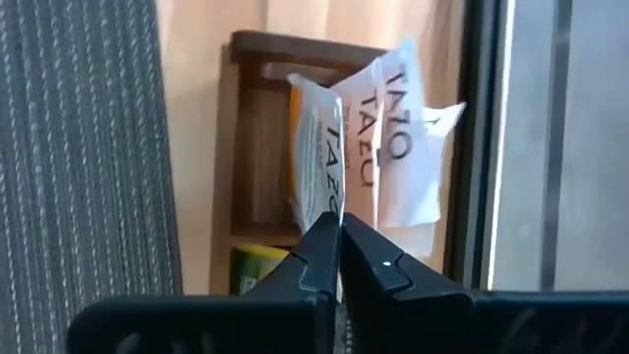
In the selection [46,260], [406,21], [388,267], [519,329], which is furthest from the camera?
[406,21]

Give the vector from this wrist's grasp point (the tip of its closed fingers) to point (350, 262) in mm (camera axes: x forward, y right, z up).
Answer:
(-21, 0, -5)

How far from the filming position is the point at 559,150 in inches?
53.91

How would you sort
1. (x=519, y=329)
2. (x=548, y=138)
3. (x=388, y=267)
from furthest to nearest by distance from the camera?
(x=548, y=138) > (x=388, y=267) > (x=519, y=329)

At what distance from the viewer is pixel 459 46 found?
0.726 feet

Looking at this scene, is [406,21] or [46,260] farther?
[406,21]

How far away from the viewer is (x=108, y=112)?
0.17 meters

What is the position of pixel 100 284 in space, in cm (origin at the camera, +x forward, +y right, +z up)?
(16.6, -11.1, -5.7)

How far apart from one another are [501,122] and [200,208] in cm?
19.9

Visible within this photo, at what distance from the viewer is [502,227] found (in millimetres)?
1293

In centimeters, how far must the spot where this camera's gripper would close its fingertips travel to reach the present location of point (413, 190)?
2.8

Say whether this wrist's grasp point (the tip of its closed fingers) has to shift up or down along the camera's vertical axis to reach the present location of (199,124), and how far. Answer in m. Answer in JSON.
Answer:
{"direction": "up", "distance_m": 0.047}

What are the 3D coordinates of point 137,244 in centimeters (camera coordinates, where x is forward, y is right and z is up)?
(17.0, -9.4, -3.7)

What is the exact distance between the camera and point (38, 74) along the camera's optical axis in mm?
159

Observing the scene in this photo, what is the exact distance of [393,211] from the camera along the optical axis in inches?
4.45

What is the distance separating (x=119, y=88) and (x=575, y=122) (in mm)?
1764

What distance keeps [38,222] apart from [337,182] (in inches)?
6.12

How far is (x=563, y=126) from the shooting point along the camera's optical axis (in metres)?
1.38

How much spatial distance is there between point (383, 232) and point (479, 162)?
0.13 m

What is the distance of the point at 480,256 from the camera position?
20.8 cm

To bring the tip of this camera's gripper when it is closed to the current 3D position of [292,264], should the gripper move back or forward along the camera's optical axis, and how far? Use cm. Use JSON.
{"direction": "back", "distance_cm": 4.0}

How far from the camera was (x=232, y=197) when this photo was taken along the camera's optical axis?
17.8cm

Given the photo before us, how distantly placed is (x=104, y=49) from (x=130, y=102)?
3.0 cm

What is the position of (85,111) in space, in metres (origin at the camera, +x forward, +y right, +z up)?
(0.165, -0.118, 0.033)

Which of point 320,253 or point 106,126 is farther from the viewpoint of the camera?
point 106,126

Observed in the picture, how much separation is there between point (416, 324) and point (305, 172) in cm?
8.5

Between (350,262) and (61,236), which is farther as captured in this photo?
(61,236)
